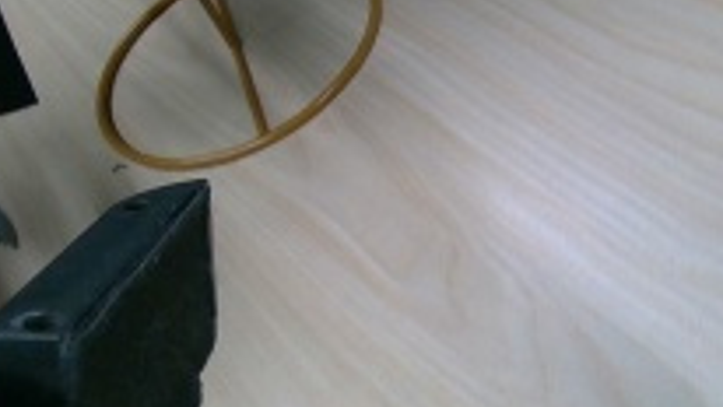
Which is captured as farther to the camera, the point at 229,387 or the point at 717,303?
the point at 229,387

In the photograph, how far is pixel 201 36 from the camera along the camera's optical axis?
423mm

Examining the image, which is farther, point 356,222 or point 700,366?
point 356,222

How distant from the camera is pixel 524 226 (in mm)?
275

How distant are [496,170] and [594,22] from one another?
8.4 cm

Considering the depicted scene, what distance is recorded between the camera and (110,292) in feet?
0.238

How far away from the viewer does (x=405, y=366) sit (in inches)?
10.28

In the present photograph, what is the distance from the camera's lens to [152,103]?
1.322 ft

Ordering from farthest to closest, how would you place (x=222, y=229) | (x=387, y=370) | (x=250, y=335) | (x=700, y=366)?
(x=222, y=229) > (x=250, y=335) > (x=387, y=370) > (x=700, y=366)

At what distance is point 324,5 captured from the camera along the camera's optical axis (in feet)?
1.302

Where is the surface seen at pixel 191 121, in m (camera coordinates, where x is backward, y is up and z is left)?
(-0.381, 0.041, 0.083)

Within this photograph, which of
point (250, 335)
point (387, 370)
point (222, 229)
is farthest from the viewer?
point (222, 229)

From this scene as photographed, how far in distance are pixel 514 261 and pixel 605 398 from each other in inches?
2.29

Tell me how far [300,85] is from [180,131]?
0.064 metres

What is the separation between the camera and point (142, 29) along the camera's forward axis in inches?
17.52

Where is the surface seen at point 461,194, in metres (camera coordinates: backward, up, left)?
(-0.293, 0.004, -0.039)

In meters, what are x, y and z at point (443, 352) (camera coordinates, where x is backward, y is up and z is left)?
(-0.258, -0.050, -0.028)

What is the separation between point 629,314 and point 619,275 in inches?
0.56

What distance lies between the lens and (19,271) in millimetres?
364

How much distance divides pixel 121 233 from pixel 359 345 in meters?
0.196

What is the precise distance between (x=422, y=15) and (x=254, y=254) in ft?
0.462

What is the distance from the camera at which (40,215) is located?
38.2 cm

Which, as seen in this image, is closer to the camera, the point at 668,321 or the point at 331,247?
the point at 668,321
